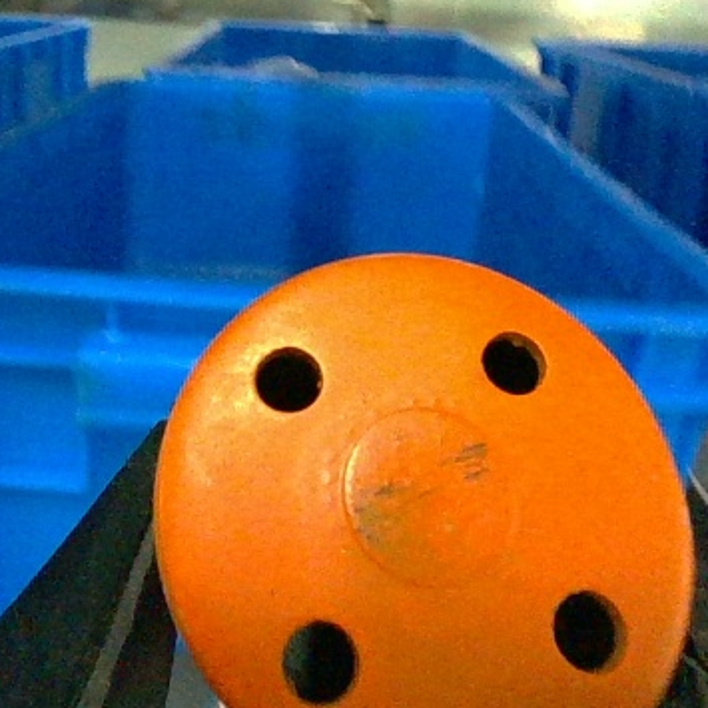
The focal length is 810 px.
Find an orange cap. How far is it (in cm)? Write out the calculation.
Position in the image: (423, 507)
Edges: (156, 488), (681, 488)
Size in the image = 681 - 156 = 525 px
Physical size ≈ 4.3 cm
Distance from the camera = focal length · physical size / size in the image = 810 · 4.3 / 525 = 6.6 cm
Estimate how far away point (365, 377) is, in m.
0.065
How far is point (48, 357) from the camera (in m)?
0.251
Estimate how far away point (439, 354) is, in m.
0.066
